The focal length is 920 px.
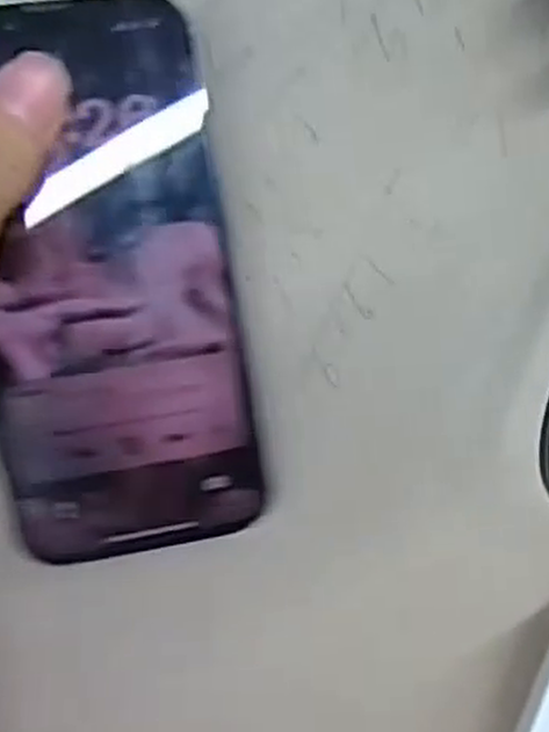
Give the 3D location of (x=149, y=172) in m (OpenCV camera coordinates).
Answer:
(-0.033, -0.051, 0.252)

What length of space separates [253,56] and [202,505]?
13.4cm

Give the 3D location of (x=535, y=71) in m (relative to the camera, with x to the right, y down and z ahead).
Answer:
(0.078, -0.088, 0.273)

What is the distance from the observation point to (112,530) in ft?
0.868

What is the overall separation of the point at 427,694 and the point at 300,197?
155mm

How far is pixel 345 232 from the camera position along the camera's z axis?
278mm

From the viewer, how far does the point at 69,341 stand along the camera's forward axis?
254mm

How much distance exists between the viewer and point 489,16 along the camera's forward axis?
0.277 meters

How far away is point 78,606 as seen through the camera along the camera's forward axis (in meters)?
0.287

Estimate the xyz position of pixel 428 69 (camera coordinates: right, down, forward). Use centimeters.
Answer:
(4.7, -9.0, 27.8)

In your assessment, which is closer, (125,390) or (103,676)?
(125,390)

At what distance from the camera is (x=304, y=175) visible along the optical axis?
11.00 inches

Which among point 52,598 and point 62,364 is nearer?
point 62,364

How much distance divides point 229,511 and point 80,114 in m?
0.113

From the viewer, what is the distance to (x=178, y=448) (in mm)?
261

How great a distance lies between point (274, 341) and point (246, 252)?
0.091 ft

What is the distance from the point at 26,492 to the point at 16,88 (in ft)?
0.342

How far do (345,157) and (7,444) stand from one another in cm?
12.7

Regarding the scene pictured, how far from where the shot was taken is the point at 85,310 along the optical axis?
253 millimetres

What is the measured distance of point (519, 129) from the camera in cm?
27.3
